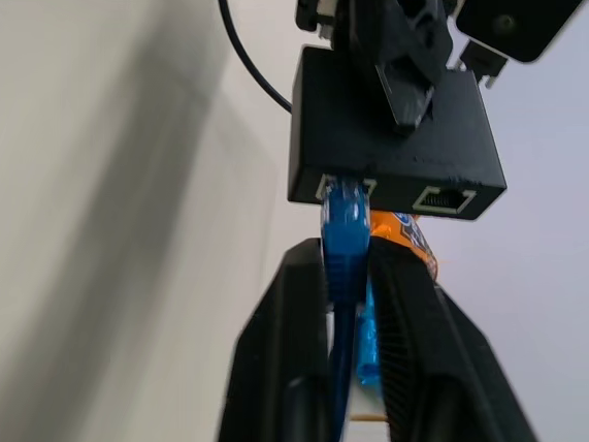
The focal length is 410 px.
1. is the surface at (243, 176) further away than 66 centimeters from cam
No.
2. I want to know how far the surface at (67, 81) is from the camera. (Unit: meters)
0.17 meters, roughly.
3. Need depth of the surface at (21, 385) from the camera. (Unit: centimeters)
Somewhere near 14 centimeters.
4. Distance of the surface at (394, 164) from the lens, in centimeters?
Depth: 10 centimeters.
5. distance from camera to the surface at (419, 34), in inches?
The depth is 4 inches.
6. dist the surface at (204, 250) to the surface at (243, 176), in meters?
Roughly 0.08 meters in a straight line.
